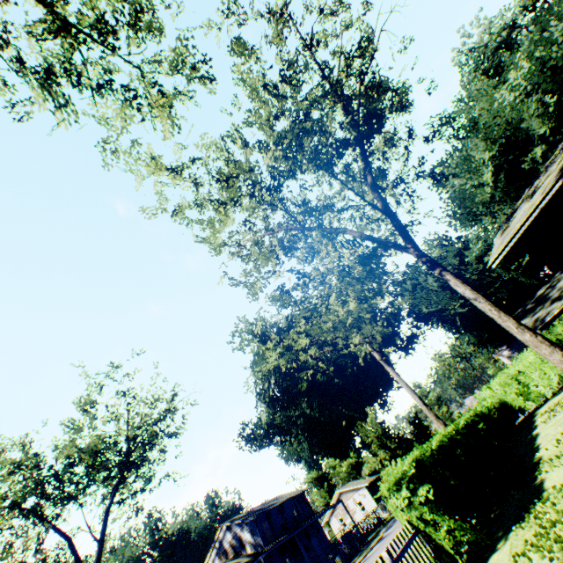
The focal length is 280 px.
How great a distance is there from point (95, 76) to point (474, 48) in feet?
131

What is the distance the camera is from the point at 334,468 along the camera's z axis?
68312 mm

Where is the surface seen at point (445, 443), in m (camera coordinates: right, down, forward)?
(5.70, 5.63, 9.77)

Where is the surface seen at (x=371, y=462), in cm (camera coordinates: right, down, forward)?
(459, 921, 1434)

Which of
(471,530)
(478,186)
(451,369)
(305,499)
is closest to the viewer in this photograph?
(471,530)

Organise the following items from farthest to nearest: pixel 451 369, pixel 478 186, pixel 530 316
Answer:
pixel 451 369 > pixel 478 186 > pixel 530 316

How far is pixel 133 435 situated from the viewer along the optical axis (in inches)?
1314

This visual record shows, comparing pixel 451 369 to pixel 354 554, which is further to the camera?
pixel 451 369

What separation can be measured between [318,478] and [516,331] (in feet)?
206

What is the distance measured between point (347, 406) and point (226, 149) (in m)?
37.7

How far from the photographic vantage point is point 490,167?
2398cm

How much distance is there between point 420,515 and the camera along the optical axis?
291 inches

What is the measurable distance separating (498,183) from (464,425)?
2186cm

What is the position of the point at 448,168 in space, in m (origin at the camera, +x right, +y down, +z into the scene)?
(19.49, -13.21, 32.91)

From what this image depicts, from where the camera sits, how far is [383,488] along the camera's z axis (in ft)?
24.4

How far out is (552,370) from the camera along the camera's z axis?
1862 centimetres

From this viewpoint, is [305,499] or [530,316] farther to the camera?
[305,499]

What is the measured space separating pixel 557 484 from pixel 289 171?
15733 millimetres

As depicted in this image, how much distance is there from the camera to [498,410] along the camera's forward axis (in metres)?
19.4

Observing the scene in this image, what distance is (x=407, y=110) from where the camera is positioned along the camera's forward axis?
22781mm

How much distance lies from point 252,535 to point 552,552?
1536 inches

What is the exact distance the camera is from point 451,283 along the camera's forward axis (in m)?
13.4

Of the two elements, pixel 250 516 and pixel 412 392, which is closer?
pixel 412 392
